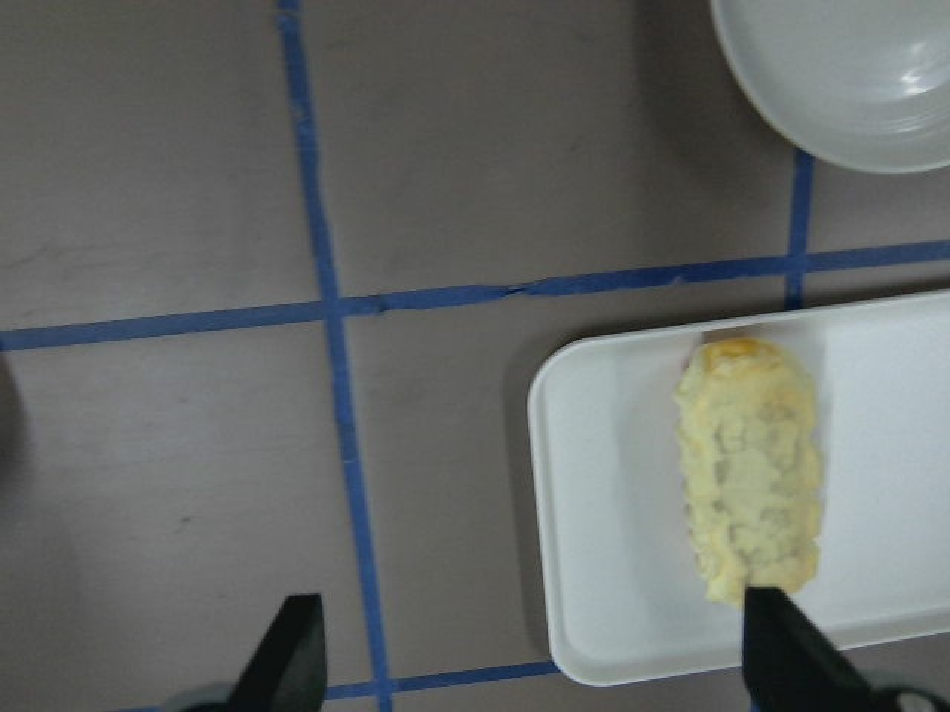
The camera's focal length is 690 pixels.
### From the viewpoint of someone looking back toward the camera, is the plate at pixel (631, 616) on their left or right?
Left.

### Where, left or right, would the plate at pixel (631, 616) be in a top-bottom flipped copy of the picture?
Right.

